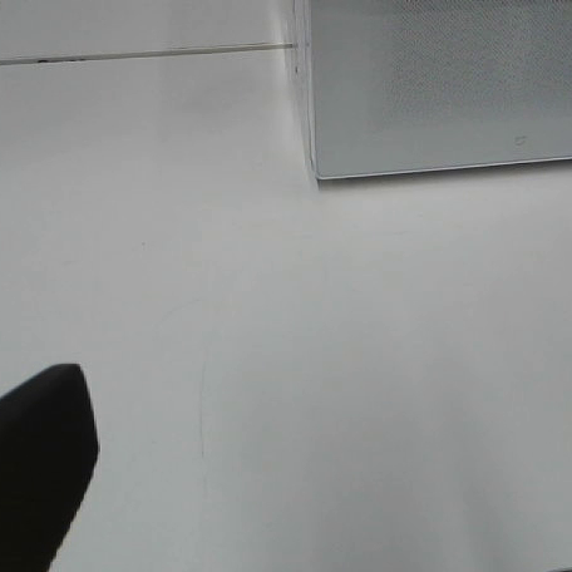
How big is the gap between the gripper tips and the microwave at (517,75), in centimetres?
43.0

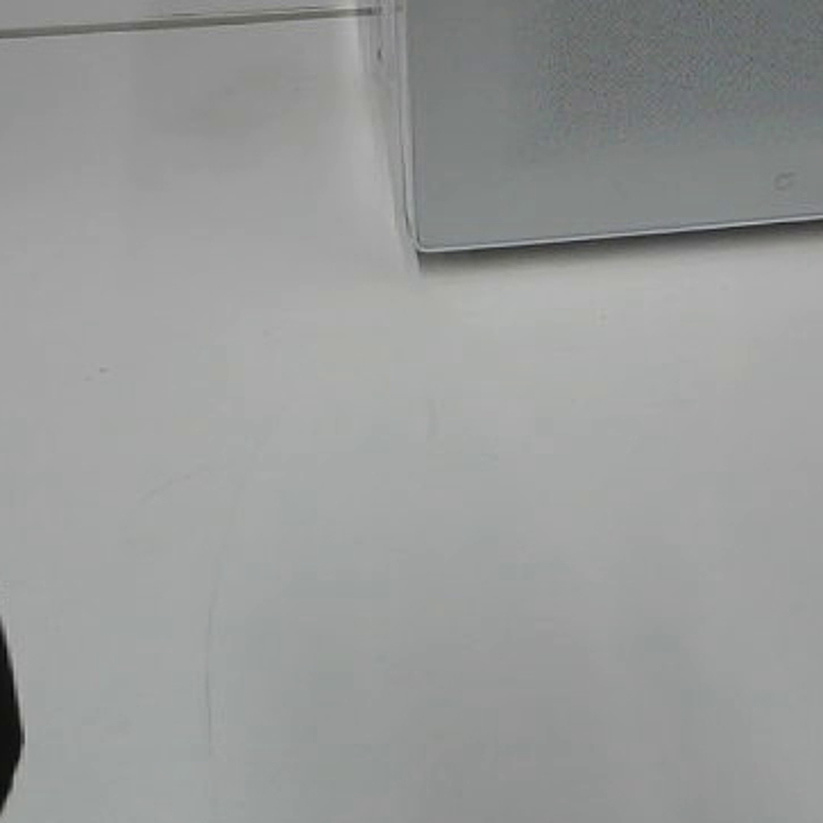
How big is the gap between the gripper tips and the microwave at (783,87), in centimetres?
43.4

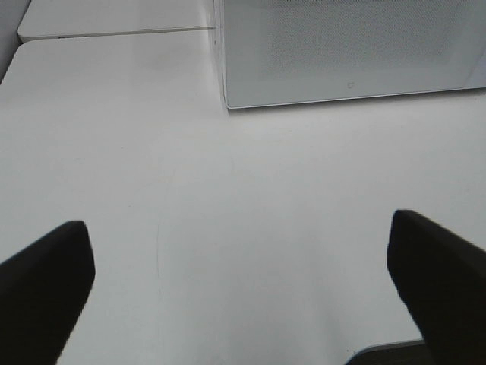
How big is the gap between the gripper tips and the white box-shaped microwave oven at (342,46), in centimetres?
42.5

